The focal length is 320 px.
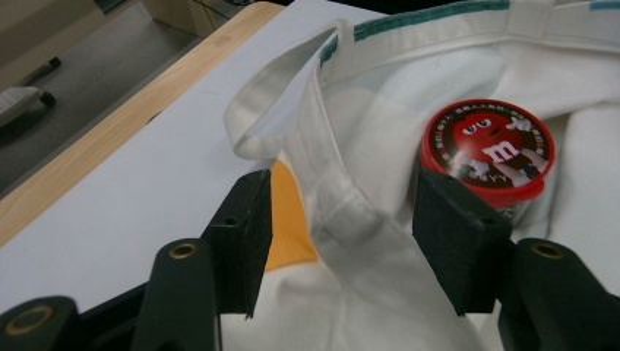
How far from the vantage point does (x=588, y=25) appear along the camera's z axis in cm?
21.0

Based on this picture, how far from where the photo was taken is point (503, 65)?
0.772 ft

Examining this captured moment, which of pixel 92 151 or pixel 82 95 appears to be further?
pixel 82 95

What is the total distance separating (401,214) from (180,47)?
65.52 inches

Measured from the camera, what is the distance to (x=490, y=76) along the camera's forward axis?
23.2 cm

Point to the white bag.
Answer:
[380, 242]

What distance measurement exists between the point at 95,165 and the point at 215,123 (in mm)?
152

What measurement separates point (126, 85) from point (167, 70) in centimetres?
127.0

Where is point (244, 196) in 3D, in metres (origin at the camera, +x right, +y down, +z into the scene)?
(-0.018, 0.006, 0.086)

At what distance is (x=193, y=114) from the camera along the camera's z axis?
13.27 inches

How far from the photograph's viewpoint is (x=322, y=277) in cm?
18.1

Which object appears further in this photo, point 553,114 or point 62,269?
point 62,269

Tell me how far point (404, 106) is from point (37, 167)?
1.59 meters

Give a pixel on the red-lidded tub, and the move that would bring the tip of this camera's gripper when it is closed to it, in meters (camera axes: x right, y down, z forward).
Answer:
[489, 149], offset (0.083, -0.021, 0.050)

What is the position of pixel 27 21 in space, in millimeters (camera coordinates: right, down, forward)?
(-907, -493, 1010)

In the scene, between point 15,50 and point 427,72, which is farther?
point 15,50

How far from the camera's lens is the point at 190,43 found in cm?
156.4

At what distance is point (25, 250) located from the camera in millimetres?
280

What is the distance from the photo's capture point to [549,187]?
198 millimetres
